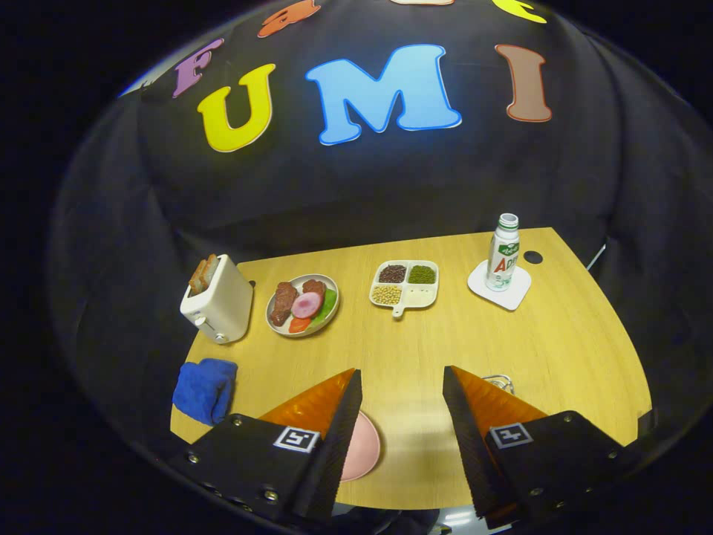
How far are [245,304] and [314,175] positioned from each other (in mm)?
430

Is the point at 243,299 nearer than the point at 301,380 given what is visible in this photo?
No

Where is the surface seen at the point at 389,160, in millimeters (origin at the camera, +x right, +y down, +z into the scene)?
(73, -320, 572)

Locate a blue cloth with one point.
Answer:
(205, 388)

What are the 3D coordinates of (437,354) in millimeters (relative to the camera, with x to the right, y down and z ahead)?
(143, 181, 398)

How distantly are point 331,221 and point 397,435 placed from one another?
2.124 feet

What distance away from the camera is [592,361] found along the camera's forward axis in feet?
0.84

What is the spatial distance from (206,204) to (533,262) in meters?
1.05

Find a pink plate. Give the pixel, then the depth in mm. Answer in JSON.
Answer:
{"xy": [362, 446], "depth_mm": 280}

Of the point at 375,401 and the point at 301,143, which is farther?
the point at 301,143

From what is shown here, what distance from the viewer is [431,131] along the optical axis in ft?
1.63

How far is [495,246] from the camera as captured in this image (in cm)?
41.3

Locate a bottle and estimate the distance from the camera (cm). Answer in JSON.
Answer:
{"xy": [502, 253], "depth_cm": 40.6}

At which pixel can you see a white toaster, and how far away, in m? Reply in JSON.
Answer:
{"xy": [217, 300], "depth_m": 0.480}

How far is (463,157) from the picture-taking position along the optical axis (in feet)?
1.74

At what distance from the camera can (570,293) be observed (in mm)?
397

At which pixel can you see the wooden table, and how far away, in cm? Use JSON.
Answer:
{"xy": [561, 350], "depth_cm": 30.8}

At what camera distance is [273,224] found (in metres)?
0.76

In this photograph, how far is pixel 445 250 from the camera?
0.64m

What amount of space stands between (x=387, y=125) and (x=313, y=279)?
0.49 meters

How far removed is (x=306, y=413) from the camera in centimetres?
9.3

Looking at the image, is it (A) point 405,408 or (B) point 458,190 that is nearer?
(A) point 405,408

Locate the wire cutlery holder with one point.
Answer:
[502,382]
